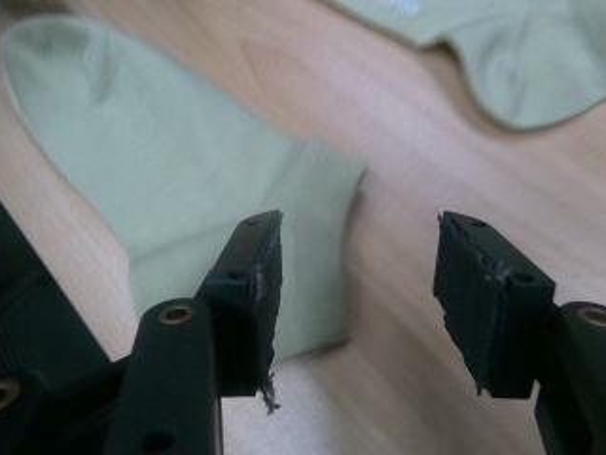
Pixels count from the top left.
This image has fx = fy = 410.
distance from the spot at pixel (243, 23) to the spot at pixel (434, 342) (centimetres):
16.2
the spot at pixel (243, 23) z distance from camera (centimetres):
19.2
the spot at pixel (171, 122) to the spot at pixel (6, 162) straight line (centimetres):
8.0
